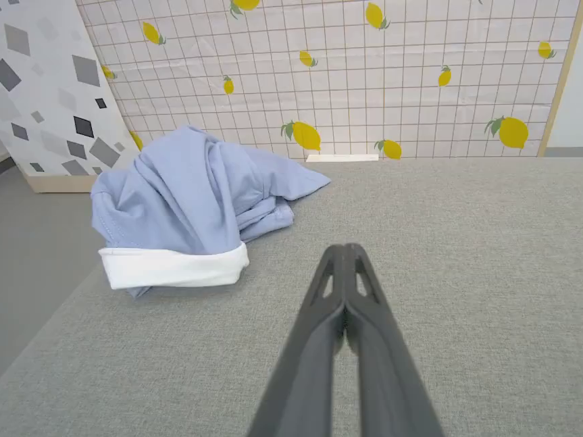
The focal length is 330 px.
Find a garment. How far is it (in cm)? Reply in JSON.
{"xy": [205, 190], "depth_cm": 28.5}
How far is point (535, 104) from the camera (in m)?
0.86
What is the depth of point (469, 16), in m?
0.76
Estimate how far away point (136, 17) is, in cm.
83.6
